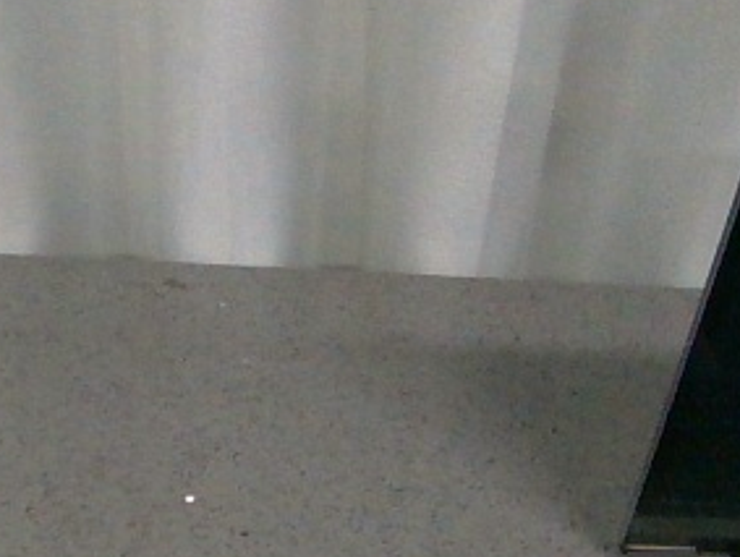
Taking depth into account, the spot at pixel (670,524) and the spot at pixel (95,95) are 384 mm apart.
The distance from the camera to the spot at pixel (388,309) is 615 mm.
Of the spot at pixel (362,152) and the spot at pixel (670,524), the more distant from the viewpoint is the spot at pixel (362,152).
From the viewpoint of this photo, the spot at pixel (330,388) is 540 mm away.
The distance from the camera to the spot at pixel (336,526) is 451 mm.
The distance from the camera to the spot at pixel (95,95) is 598 mm.
